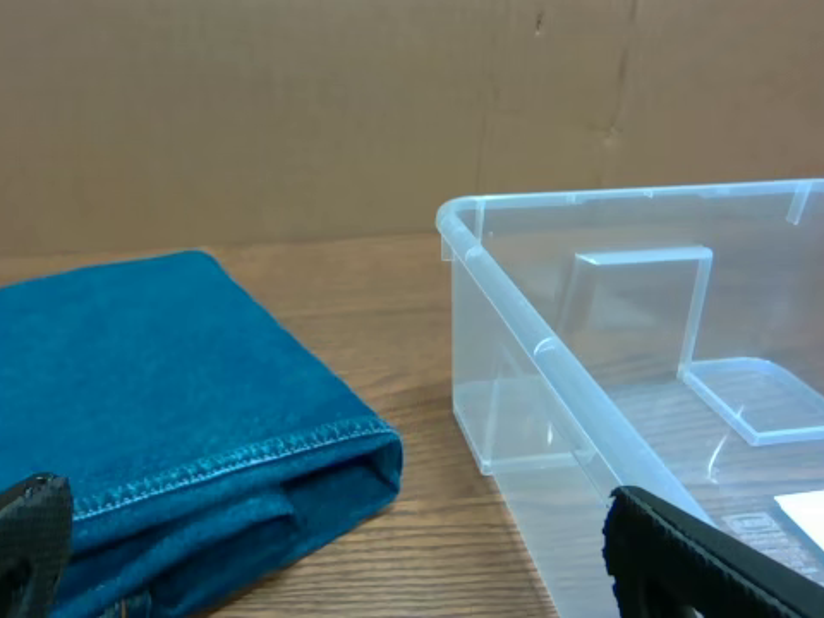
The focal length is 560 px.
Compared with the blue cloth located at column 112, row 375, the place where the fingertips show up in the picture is lower.
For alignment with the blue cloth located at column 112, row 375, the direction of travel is left.
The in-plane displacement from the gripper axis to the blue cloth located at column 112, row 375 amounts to 12.9cm to the left and 10.2cm down.
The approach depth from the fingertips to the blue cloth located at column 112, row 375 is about 20.1cm.
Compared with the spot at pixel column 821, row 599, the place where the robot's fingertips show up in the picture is higher.
